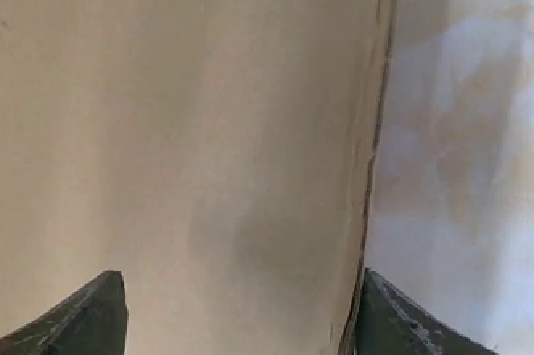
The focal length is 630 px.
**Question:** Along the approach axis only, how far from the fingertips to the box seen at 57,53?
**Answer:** 0.073 meters

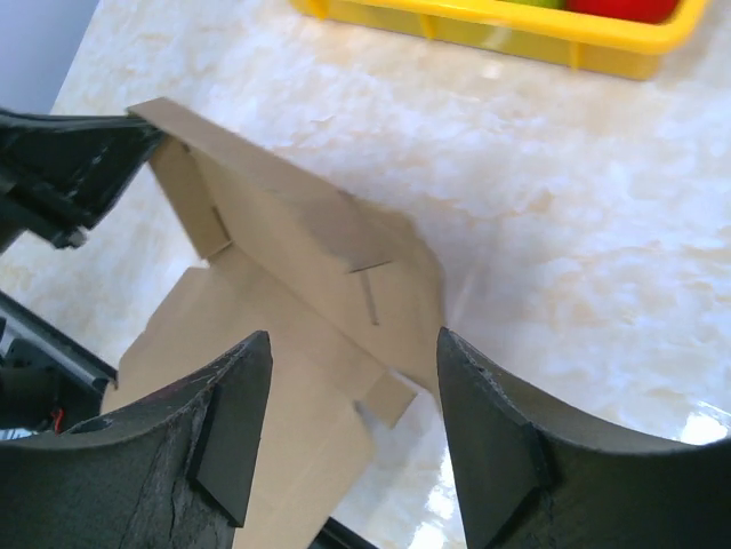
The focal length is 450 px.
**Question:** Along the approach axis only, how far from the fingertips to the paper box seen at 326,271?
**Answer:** 0.098 meters

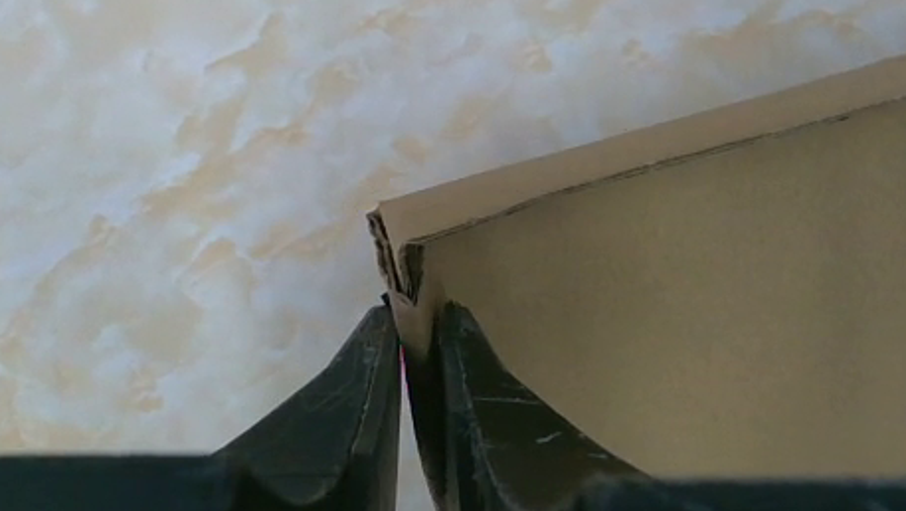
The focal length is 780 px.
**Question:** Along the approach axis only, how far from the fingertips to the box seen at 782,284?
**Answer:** 0.031 meters

